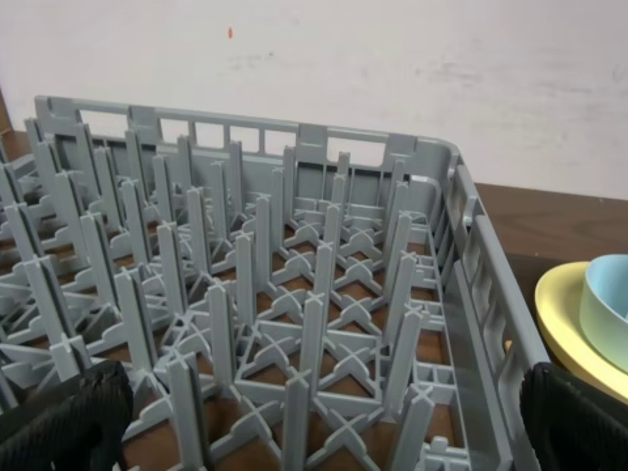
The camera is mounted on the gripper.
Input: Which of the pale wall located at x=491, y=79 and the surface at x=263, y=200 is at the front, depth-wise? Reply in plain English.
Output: The surface at x=263, y=200, by the look of it.
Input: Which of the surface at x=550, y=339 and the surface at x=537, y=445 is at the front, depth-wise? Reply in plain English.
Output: The surface at x=537, y=445, by the look of it.
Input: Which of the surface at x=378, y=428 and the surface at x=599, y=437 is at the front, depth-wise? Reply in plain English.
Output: The surface at x=599, y=437, by the look of it.
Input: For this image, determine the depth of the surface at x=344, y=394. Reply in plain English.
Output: The camera is 27.7 centimetres from the surface at x=344, y=394.
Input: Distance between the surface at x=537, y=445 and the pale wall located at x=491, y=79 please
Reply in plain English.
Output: Around 53.2 centimetres, point to point.
